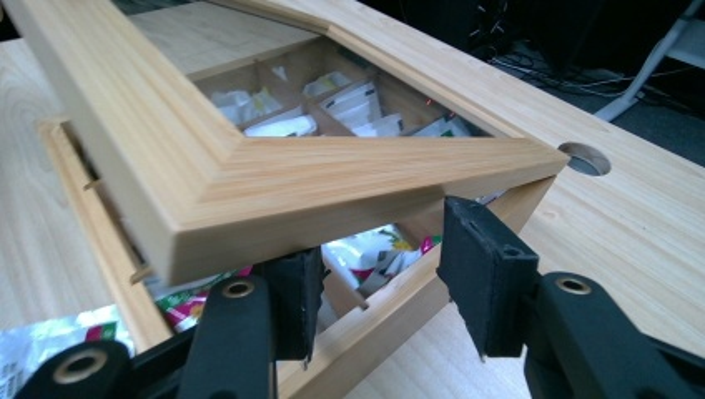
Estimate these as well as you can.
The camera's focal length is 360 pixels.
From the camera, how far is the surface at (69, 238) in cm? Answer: ~25.1 centimeters
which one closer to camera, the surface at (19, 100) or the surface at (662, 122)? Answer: the surface at (19, 100)
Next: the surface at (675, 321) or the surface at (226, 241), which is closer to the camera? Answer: the surface at (226, 241)
